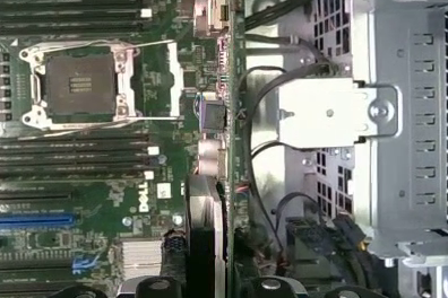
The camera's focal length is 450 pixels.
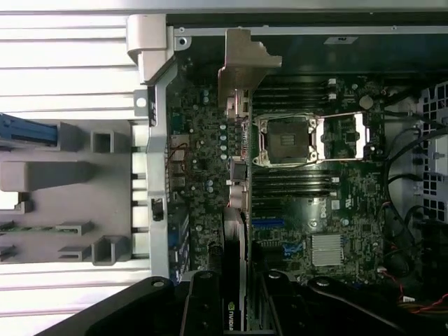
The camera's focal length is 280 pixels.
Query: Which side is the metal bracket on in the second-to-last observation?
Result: right
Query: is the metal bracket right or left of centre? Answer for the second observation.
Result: left
